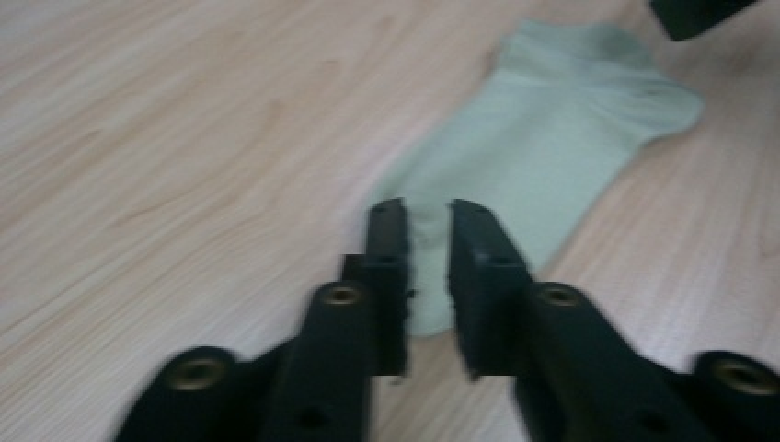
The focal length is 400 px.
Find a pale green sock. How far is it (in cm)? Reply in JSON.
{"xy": [527, 153], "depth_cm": 18.4}
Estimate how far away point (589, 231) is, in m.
0.172
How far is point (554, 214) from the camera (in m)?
0.173
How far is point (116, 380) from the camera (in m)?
0.149
